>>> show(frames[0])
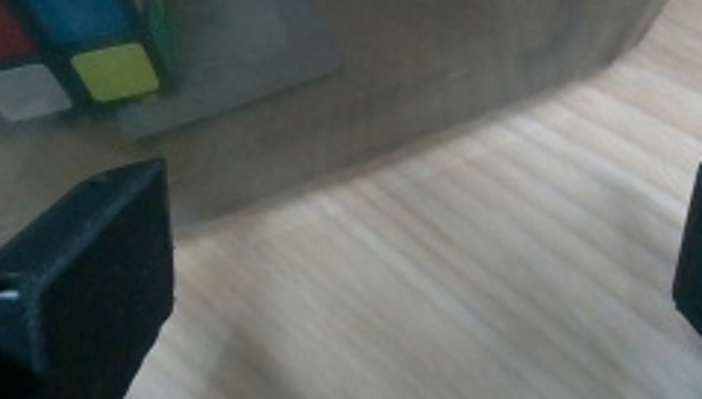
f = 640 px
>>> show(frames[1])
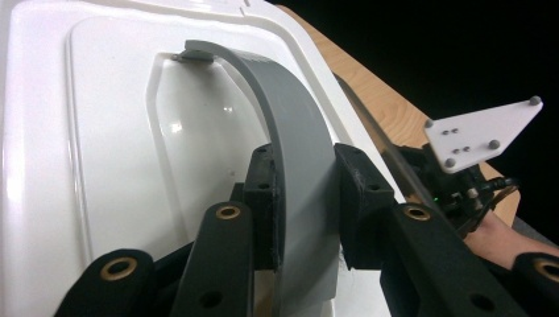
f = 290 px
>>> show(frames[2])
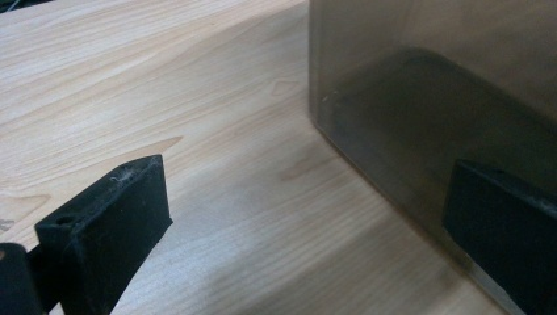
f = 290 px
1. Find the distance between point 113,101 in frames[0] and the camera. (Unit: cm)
9.5 cm
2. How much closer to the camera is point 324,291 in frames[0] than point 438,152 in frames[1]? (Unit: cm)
9.9 cm
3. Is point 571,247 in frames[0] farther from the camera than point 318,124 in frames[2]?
no
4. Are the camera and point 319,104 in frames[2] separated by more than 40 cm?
no
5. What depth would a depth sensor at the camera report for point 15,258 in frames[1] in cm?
7.9 cm
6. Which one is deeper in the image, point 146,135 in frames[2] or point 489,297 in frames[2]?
point 146,135 in frames[2]
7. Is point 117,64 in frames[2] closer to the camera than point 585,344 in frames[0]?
no
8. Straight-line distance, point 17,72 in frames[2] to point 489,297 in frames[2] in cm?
30.5 cm
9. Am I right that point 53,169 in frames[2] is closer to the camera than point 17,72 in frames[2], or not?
yes
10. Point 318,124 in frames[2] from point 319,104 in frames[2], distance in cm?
1.2 cm
